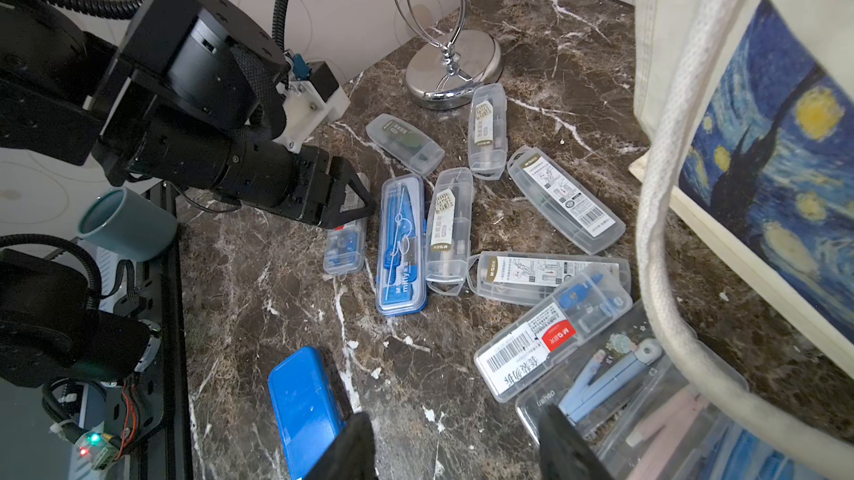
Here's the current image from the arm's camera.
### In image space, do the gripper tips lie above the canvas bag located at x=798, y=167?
No.

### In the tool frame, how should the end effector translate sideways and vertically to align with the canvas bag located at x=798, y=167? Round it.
You'd move 6in to the right and 2in up.

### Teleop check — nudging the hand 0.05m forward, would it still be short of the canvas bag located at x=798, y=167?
yes

